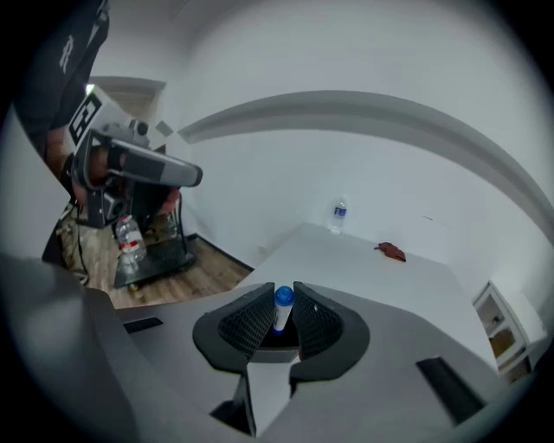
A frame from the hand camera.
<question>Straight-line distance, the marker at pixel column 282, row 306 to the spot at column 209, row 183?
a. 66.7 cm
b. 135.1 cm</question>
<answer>b.</answer>
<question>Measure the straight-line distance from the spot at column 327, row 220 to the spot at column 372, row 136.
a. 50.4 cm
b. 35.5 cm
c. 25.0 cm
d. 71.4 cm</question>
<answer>a.</answer>
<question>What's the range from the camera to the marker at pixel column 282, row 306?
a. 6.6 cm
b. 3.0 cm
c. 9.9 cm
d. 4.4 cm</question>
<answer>c.</answer>
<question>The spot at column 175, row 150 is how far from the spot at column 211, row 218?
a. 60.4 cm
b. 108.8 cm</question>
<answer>b.</answer>
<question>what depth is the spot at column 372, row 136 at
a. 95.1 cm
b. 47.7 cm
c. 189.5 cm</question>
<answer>b.</answer>
